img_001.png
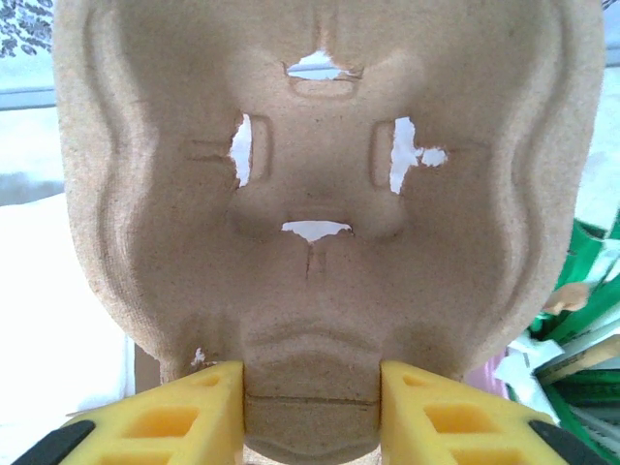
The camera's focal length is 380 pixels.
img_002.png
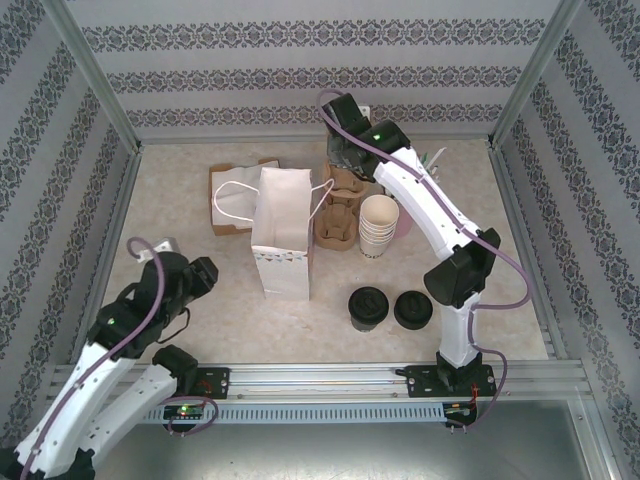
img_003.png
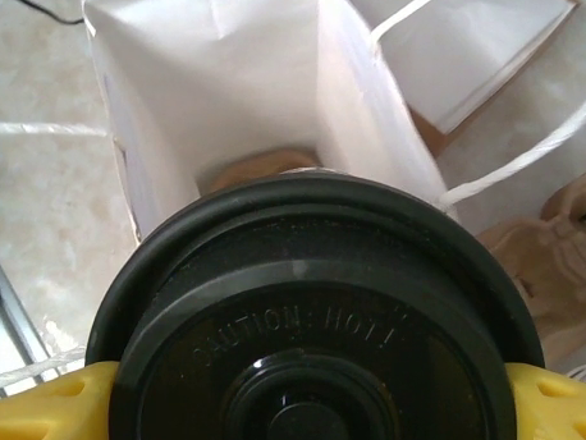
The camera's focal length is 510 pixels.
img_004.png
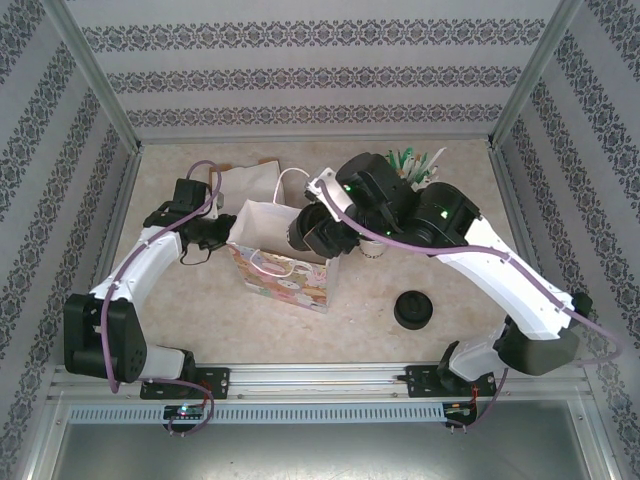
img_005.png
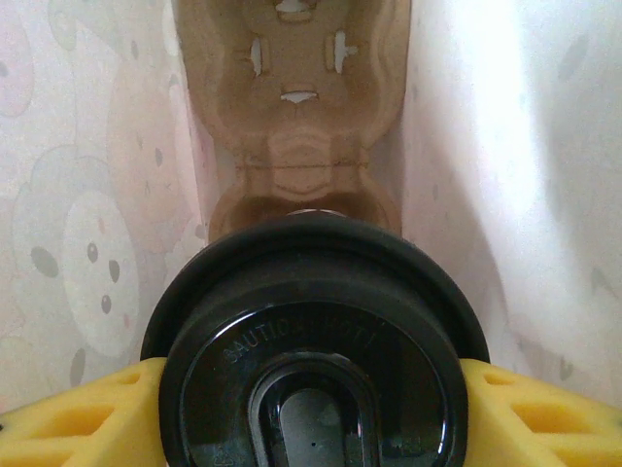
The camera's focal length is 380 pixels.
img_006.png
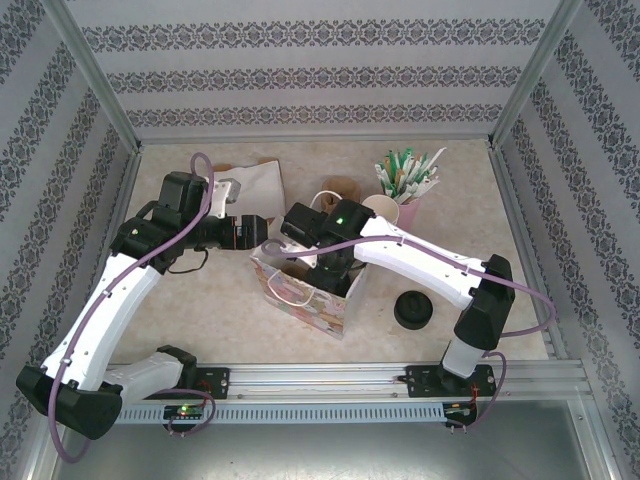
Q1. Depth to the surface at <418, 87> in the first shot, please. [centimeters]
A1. 8.5

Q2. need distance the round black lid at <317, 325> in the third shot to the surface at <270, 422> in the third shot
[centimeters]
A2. 1.7

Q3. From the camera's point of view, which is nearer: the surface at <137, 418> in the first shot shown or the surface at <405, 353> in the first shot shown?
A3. surface at <137, 418> in the first shot shown

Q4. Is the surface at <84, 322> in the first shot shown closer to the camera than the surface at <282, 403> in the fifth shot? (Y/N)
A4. N

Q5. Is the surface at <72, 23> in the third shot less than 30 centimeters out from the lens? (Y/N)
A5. N

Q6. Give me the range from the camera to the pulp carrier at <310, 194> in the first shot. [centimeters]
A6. 10.1

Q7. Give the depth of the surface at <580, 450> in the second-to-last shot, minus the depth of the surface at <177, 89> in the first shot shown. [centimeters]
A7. -2.3

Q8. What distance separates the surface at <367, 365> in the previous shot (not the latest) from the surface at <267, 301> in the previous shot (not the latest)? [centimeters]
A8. 2.4

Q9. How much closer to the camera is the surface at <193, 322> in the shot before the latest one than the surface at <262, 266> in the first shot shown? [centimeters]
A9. 2.1

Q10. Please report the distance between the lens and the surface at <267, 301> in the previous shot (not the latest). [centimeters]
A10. 7.4

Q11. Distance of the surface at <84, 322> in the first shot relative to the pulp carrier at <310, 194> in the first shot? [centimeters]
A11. 31.2

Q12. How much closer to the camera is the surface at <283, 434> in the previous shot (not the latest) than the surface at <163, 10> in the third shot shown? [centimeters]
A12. 15.6

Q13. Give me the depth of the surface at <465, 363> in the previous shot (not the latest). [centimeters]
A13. 8.7

